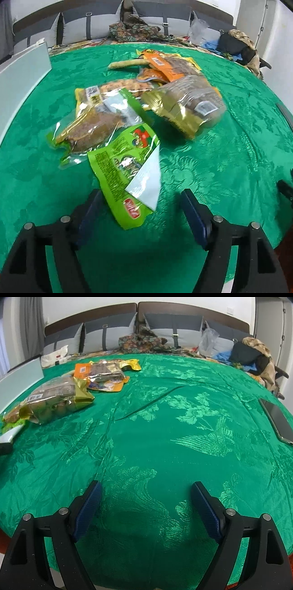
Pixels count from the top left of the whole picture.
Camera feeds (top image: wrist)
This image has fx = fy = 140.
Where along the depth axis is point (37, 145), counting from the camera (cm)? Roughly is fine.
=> ~15 centimetres
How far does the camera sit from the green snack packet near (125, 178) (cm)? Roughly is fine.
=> ~12 centimetres
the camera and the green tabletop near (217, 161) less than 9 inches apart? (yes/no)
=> Yes
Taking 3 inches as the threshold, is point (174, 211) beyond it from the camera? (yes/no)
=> Yes
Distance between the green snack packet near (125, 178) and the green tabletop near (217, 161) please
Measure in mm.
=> ~115 millimetres
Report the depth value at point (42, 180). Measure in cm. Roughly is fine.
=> ~12 centimetres
